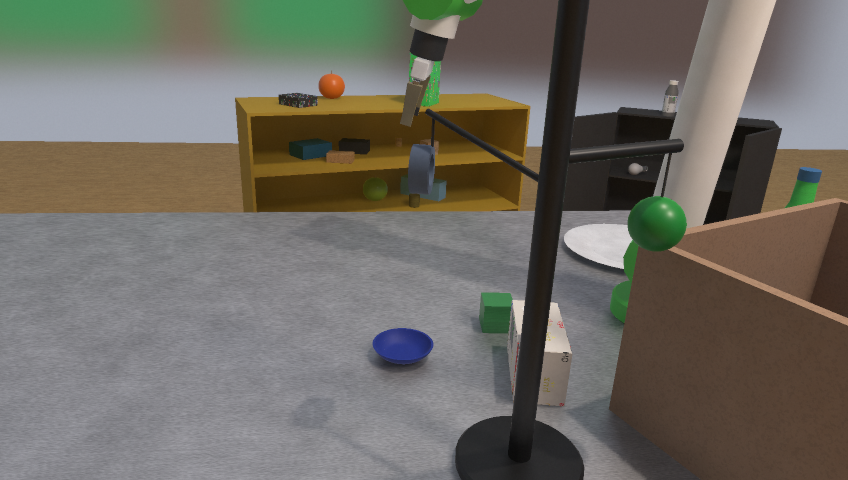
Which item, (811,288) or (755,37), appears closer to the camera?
(755,37)

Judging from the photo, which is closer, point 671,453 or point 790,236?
point 671,453

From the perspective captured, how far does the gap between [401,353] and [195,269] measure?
44.9 cm

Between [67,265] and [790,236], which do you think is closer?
[790,236]

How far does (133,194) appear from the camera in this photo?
357.9 centimetres

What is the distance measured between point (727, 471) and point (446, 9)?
719 mm

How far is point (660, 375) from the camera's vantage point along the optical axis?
0.629 m

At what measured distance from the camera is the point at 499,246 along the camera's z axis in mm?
1187

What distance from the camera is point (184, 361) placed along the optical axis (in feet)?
2.512

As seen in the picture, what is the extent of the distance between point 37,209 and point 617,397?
3.514 meters

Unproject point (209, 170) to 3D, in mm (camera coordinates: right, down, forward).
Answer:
(-1513, -490, 4157)

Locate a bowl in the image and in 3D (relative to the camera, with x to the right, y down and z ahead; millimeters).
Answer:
[402, 345], at (-30, 146, 815)

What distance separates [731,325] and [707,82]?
0.367 meters

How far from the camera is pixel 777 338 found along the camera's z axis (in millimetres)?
510

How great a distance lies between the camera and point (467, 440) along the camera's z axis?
62.4 cm

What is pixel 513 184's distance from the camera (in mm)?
1992

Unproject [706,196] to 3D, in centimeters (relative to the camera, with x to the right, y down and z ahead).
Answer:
(39.4, -6.1, 82.3)

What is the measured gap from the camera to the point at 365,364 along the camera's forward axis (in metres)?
0.775
